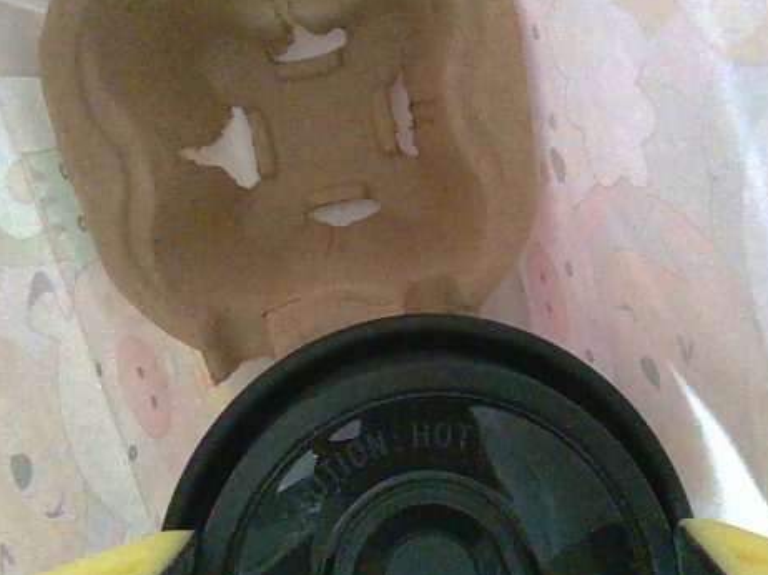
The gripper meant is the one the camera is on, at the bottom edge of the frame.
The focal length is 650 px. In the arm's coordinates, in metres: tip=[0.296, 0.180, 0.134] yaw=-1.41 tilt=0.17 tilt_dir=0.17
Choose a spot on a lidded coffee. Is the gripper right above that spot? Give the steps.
Lidded coffee: at (429, 489)
Where the gripper would land: (437, 560)
Error right in the image: about -0.001 m
Error up in the image: about 0.014 m
Image right, in the arm's axes = (cos(yaw), sin(yaw)) = (cos(-1.41), sin(-1.41)) = (0.160, -0.987)
Image up, in the arm's axes = (-sin(yaw), cos(yaw)) = (0.987, 0.160)
Move = error right * image right + error up * image up = -0.001 * (0.160, -0.987) + 0.014 * (0.987, 0.160) = (0.014, 0.003) m
Goal = tip + move = (0.296, 0.180) + (0.014, 0.003) = (0.310, 0.183) m
Length of the move = sqrt(0.014^2 + 0.003^2) = 0.014 m
Lined up (within 0.02 m)? 0.014 < 0.02, so yes
